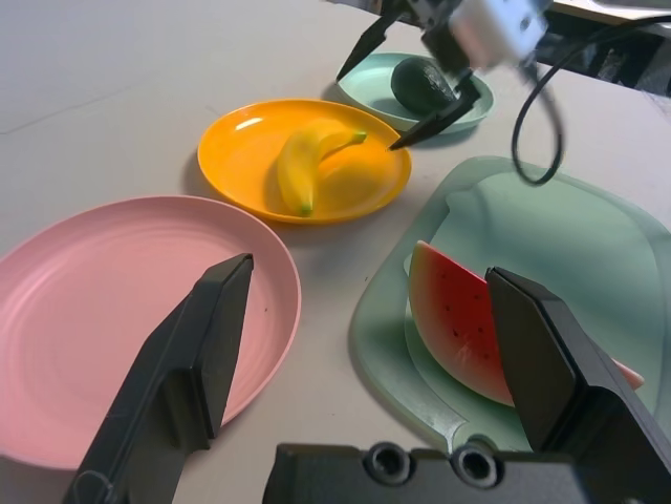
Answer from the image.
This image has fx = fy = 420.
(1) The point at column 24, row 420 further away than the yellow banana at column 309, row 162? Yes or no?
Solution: No
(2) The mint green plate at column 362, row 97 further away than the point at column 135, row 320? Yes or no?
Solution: Yes
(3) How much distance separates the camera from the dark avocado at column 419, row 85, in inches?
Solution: 17.2 in
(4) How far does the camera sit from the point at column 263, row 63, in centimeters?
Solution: 53.3 cm
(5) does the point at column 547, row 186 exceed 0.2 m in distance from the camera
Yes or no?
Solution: Yes
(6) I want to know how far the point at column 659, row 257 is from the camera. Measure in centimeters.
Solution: 32.4 cm
